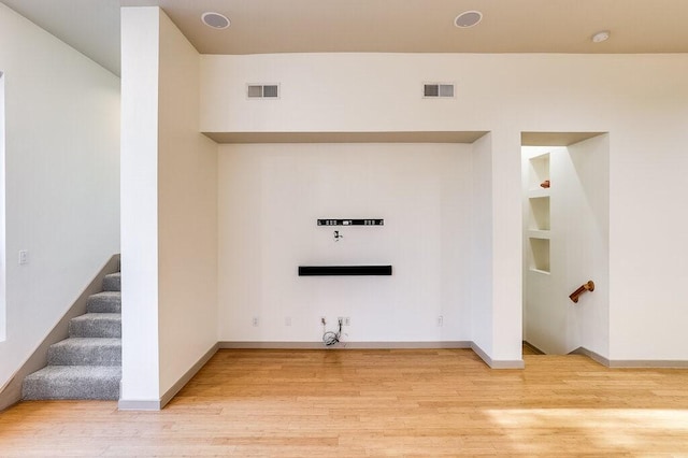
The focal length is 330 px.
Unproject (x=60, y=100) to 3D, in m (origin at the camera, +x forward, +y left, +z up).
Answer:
(3.53, 3.05, 1.38)

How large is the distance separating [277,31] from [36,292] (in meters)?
3.51

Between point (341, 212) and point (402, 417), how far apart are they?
7.97 feet

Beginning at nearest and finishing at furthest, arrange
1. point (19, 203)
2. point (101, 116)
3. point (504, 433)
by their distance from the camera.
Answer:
point (504, 433), point (19, 203), point (101, 116)

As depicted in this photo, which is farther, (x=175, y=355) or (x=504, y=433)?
(x=175, y=355)

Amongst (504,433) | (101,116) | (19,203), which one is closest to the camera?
(504,433)

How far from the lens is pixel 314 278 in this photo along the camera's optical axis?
4.31 m

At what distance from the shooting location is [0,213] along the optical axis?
116 inches

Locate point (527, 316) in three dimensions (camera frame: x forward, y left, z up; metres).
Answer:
(5.61, -3.14, -1.50)

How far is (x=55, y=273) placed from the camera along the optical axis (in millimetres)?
3438

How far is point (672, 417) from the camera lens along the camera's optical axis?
9.02 feet

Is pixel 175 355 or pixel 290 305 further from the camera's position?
pixel 290 305

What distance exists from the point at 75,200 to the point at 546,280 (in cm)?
637

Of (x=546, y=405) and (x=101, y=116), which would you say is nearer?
(x=546, y=405)

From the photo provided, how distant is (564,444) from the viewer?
7.93 feet

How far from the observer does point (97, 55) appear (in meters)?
3.83

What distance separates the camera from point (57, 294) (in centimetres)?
346

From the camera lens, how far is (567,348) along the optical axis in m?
4.41

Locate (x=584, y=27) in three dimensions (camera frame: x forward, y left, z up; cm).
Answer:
(316, -232, 194)

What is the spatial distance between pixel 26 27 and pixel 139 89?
57.6 inches

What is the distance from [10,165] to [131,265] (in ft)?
4.99

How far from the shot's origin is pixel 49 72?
11.1ft

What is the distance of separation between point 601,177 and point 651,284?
51.0 inches
